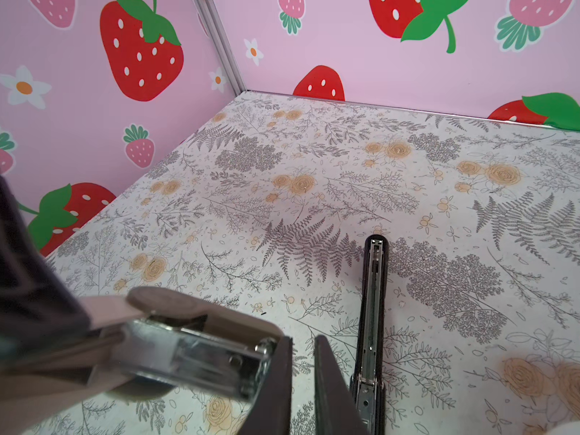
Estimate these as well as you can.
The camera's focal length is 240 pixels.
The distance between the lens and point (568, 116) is 351 mm.
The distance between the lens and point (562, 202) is 278 mm.
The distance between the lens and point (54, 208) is 520 mm.
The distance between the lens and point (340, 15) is 452 mm.
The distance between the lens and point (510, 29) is 328 mm.
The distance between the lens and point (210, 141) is 588 mm.
